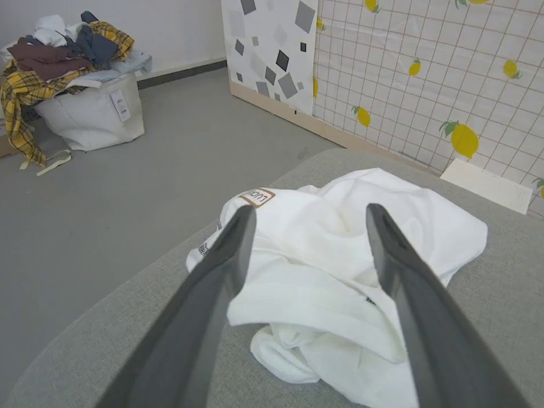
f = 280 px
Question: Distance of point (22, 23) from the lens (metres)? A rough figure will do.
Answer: 1.08 metres.

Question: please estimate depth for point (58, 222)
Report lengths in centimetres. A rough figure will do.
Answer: 84 centimetres.

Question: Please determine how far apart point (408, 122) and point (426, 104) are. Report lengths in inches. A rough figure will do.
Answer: 3 inches.

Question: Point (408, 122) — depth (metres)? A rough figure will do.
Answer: 0.83 metres.

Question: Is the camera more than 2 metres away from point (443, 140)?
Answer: No.

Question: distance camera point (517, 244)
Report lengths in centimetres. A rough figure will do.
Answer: 28 centimetres.

